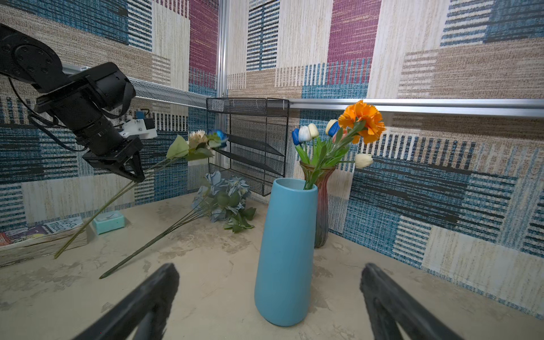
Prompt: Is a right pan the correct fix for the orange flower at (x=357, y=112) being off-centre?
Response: yes

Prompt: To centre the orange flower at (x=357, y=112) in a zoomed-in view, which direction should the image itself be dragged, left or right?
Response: left

